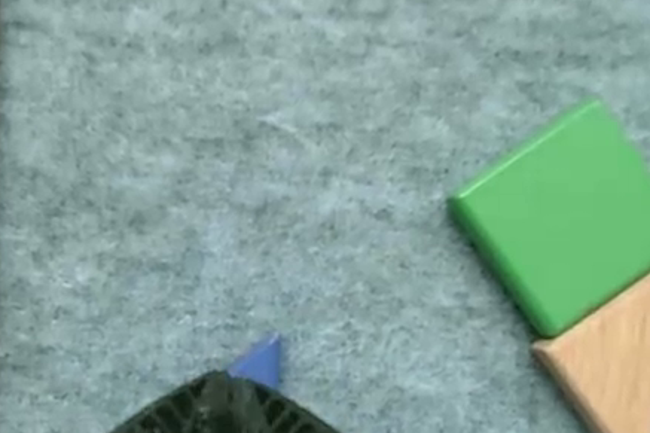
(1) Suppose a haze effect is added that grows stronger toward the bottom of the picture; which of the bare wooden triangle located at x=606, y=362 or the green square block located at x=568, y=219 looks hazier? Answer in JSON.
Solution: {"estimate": "the bare wooden triangle"}
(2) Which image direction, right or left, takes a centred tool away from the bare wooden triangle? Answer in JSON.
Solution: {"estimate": "left"}
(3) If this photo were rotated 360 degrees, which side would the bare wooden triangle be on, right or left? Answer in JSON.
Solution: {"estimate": "right"}
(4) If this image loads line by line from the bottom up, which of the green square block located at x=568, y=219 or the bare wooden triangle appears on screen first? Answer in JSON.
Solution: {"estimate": "the bare wooden triangle"}
